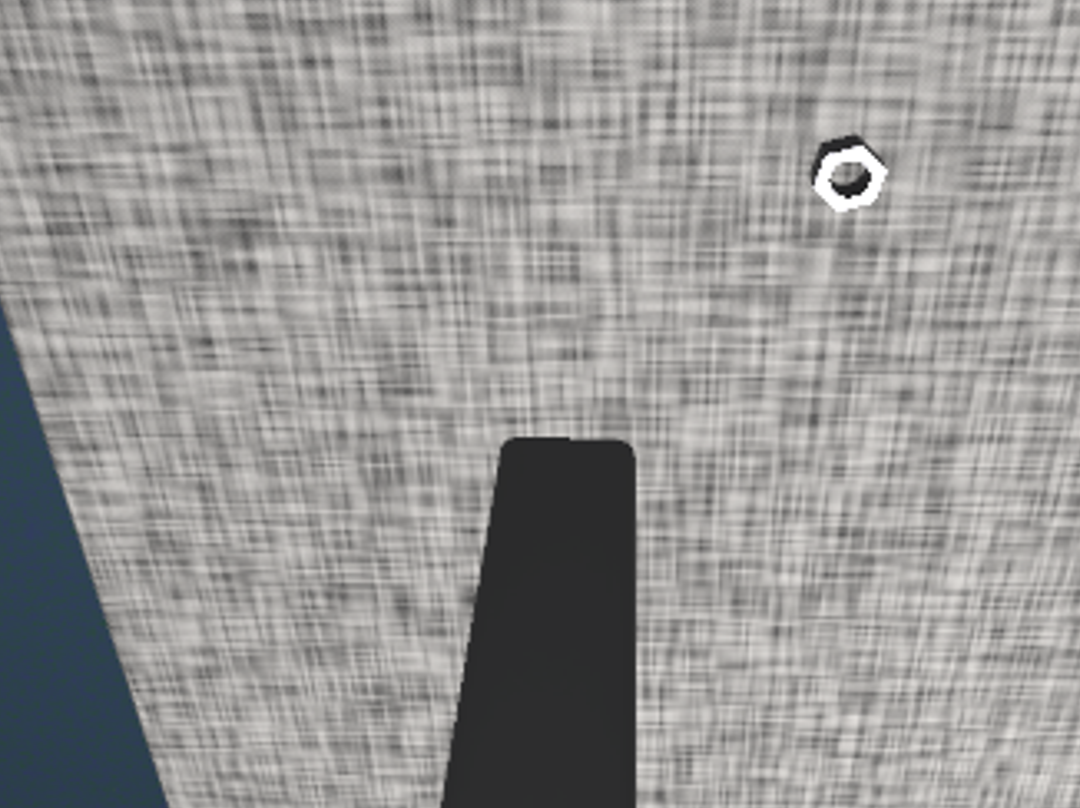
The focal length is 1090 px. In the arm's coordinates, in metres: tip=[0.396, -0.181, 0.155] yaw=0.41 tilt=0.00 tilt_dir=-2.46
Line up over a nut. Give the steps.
Nut: pixel (849, 190)
Where the gripper would land: (831, 87)
Offset right in the picture ≈ 0.006 m
Offset up in the picture ≈ -0.020 m
Picture right, in the arm's axes = (cos(yaw), sin(yaw)) = (cos(0.41), sin(0.41)) = (0.917, 0.399)
Picture up, in the arm's axes = (-sin(yaw), cos(yaw)) = (-0.399, 0.917)
Move = offset right * picture right + offset up * picture up = 0.006 * (0.917, 0.399) + (-0.020) * (-0.399, 0.917) = (0.013, -0.016) m
Target = tip + move = (0.396, -0.181) + (0.013, -0.016) = (0.409, -0.197) m
Distance to move = sqrt(0.013^2 + (-0.016)^2) = 0.021 m
Lined up before moving (within 0.02 m)? 0.021 >= 0.02, so no
